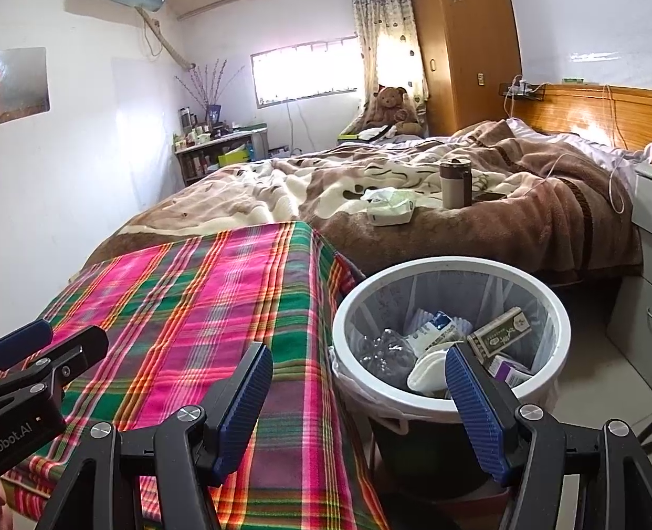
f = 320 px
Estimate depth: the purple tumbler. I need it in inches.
I can't tell, because I don't see any purple tumbler.
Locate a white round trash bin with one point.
x=547, y=298
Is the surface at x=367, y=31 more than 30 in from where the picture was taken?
Yes
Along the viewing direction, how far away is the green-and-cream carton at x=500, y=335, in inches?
Depth: 12.2 in.
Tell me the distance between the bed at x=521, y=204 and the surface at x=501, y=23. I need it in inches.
Close to 71.0 in.
